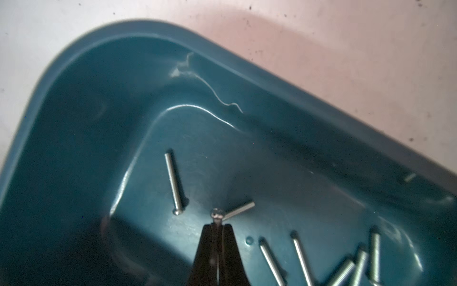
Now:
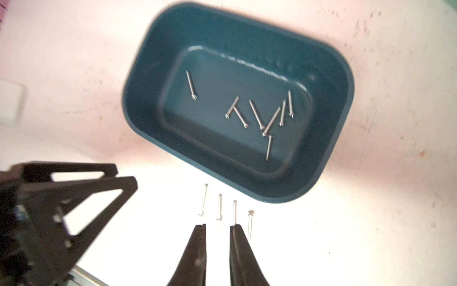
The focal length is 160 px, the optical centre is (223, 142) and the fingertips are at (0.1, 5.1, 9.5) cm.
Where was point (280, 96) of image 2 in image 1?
[354, 235]
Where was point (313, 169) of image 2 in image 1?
out of view
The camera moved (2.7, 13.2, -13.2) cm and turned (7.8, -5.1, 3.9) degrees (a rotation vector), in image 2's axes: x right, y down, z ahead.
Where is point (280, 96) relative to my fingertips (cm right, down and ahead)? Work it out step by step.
Match in image 1: (354, 235)
Lens distortion: small
With the camera's turn undone = (354, 235) rotated by (-7.8, 5.1, -3.9) degrees = (403, 266)
Shift in y = 266 − 96 = 170 px
Pixels from centre = 266 − 142 = 124 px
Depth = (focal length × move down − pixels from centre × move ahead) ÷ shift = (160 × 13.2 − 124 × (-13.2)) ÷ 170 = (2112 − (-1636.8)) ÷ 170 = 3748.8 ÷ 170 = 22.1 cm
Right of the camera ≈ 8.0 cm
Down from the camera ≈ -6.0 cm
From the fingertips = (right, down, depth) − fingertips = (8.0, -6.0, 22.1) − (0.1, 5.1, 9.5) = (7.9, -11.1, 12.6) cm
Between the fingers? no
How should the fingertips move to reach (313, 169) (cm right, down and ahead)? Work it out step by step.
Match in image 1: out of view, so can't triangulate
Depth ≈ 16.3 cm
Right of the camera ≈ 9.2 cm
Down from the camera ≈ 2.5 cm
From the fingertips = (right, down, depth) − fingertips = (9.2, 2.5, 16.3) − (0.1, 5.1, 9.5) = (9.1, -2.6, 6.8) cm
Between the fingers? no
